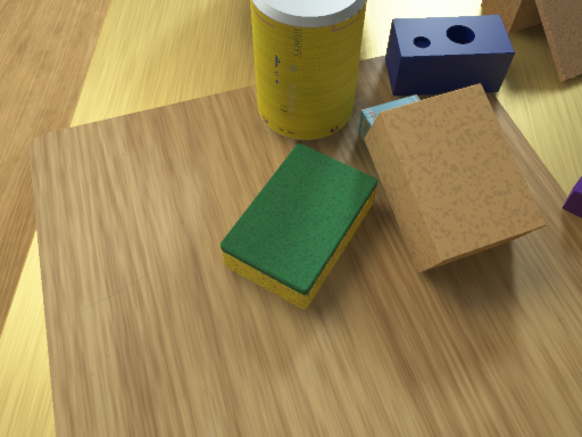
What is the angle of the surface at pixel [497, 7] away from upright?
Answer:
~0 deg
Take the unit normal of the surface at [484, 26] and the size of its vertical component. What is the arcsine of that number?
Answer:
~90 deg
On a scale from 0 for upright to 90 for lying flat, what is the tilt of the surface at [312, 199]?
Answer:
~90 deg
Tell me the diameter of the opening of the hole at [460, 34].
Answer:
~22 mm
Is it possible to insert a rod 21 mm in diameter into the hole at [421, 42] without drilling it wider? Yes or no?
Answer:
no
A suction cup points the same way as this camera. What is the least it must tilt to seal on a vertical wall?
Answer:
~57 deg
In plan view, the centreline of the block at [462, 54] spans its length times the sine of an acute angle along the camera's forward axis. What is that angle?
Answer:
~3 deg
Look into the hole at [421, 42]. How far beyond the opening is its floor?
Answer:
~5 mm
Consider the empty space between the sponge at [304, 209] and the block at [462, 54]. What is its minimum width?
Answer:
~99 mm
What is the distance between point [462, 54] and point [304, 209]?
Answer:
~176 mm
